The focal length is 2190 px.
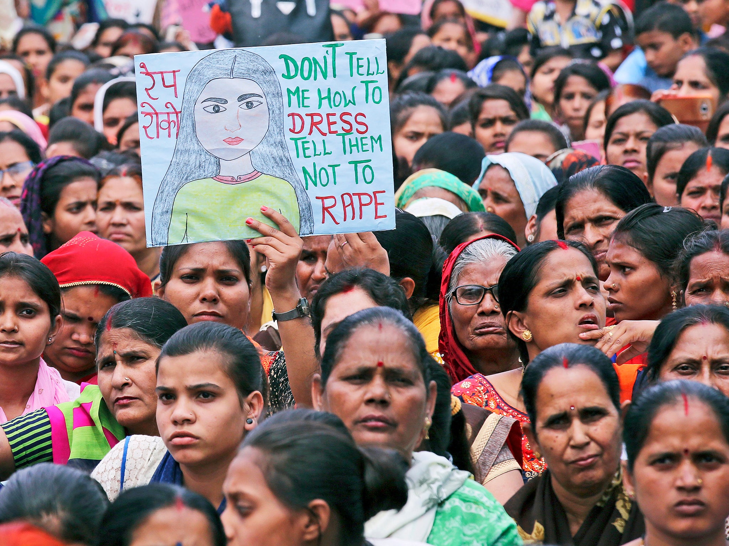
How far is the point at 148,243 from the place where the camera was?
8114 millimetres

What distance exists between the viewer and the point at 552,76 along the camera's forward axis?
18.5 m

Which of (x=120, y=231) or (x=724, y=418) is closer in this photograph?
(x=724, y=418)

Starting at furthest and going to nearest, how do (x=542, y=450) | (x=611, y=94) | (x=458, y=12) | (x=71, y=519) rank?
(x=458, y=12) → (x=611, y=94) → (x=542, y=450) → (x=71, y=519)

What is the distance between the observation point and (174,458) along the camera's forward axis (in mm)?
7162

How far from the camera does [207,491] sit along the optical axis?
7.01 meters

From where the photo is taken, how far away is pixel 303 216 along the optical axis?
8.31 metres

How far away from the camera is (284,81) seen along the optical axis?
8.42 meters

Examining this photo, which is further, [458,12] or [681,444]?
[458,12]

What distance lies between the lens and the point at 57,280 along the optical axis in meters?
9.24

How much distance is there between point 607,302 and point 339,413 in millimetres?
3164

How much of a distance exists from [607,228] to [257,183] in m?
2.44

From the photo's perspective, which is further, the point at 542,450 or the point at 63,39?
the point at 63,39

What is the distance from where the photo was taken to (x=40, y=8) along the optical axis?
24096 millimetres

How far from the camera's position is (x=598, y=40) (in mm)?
19805

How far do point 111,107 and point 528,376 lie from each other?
10348 mm

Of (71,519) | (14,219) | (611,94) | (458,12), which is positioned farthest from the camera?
(458,12)

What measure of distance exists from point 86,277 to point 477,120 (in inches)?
264

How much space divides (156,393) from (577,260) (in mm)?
1843

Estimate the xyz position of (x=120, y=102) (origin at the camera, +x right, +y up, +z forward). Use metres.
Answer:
(-1.90, 1.32, 17.02)

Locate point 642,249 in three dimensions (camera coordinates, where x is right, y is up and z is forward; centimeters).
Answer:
(115, 10, 905)

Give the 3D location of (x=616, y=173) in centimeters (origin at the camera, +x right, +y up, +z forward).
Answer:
(118, 47, 1029)

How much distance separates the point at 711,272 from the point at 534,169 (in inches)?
150
